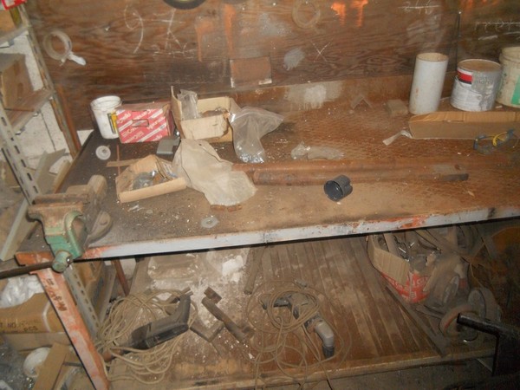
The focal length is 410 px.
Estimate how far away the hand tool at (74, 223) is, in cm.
97.5
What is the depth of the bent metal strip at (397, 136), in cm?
139.9
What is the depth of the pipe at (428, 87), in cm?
156.2
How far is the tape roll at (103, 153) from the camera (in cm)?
145.6
